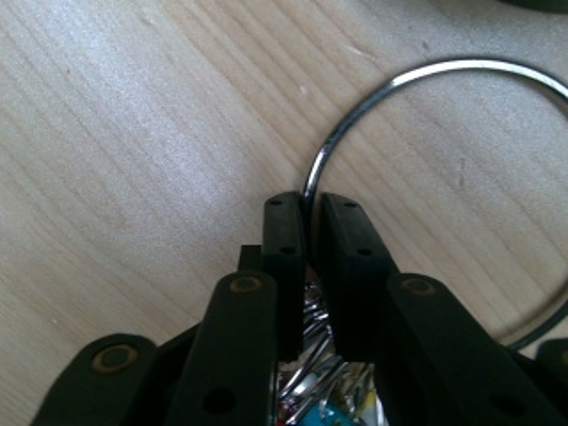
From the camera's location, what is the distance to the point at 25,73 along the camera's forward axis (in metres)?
0.091

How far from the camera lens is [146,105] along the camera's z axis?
9.4cm

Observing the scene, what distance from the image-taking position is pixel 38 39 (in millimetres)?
88

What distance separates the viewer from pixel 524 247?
108mm

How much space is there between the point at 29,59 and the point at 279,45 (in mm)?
59

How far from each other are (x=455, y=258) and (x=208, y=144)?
0.245ft

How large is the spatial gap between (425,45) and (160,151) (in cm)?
6.9

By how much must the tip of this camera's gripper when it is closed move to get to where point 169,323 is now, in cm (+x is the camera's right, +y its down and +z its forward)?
(-4.1, 2.5, 0.3)

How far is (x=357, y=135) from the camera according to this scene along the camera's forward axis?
0.097 metres

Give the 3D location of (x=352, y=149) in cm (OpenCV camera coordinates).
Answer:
(1.7, -1.6, 9.8)

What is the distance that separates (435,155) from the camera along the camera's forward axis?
0.099 meters

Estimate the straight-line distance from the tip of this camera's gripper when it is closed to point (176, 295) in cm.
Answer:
4.1

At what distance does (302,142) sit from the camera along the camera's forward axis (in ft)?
0.320

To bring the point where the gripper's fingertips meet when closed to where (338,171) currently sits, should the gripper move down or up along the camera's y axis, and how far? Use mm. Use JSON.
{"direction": "up", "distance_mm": 19}

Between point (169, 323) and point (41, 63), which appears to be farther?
point (169, 323)

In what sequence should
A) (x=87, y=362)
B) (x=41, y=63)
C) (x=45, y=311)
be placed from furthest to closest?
(x=45, y=311) > (x=41, y=63) > (x=87, y=362)

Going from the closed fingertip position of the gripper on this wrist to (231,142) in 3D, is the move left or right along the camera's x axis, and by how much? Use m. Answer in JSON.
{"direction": "left", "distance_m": 0.020}

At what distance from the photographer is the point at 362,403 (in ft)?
0.328

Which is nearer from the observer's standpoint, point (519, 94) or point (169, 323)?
point (519, 94)

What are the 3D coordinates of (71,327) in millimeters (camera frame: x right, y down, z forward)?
(-65, 35, 116)

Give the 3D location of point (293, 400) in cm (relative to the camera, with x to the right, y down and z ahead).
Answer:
(0.2, 4.7, 9.7)

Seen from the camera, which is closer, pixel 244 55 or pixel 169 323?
pixel 244 55

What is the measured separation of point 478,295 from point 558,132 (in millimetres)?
49

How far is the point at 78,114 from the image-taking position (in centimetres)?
9.4

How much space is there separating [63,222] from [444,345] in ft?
0.322

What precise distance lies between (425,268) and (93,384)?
8.9 cm

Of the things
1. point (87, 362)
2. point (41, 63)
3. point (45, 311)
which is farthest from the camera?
point (45, 311)
